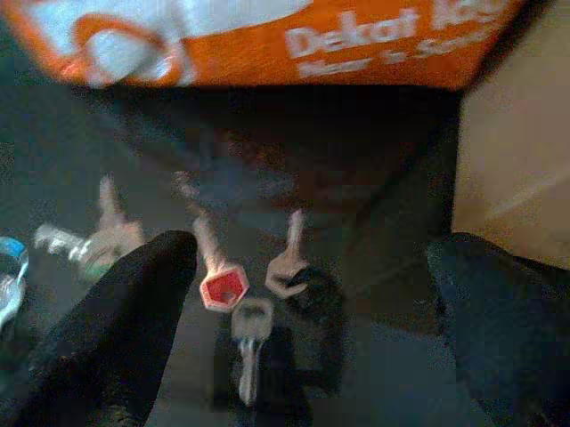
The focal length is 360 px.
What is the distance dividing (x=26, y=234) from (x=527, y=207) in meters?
0.252

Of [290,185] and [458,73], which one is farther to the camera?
[290,185]

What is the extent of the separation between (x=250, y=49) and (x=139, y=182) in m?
0.105

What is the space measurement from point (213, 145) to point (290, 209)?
0.065 m

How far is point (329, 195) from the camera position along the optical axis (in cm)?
22.0

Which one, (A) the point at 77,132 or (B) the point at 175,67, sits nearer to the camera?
(B) the point at 175,67

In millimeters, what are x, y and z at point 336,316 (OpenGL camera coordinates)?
(28, -58, -194)

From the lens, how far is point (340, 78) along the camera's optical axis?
0.602ft

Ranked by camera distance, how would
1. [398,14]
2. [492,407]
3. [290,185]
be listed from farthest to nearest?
[290,185] > [398,14] > [492,407]

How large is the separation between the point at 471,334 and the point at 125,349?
0.070 meters

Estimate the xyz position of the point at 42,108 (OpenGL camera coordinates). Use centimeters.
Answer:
(-15.7, 6.5, -23.2)

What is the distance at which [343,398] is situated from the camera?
0.180 m

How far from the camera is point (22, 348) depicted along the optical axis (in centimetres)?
17.8

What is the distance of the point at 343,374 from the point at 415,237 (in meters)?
0.088

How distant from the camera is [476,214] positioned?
18.7cm

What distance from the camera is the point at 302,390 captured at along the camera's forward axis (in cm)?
18.0

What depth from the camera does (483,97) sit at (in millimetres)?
194

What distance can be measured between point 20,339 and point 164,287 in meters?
0.153

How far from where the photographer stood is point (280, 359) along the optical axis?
185mm

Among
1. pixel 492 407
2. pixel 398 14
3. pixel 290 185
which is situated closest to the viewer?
pixel 492 407

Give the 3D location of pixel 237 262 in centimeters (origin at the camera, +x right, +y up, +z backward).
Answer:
(-2.6, -3.0, -20.1)

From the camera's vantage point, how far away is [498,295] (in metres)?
0.071
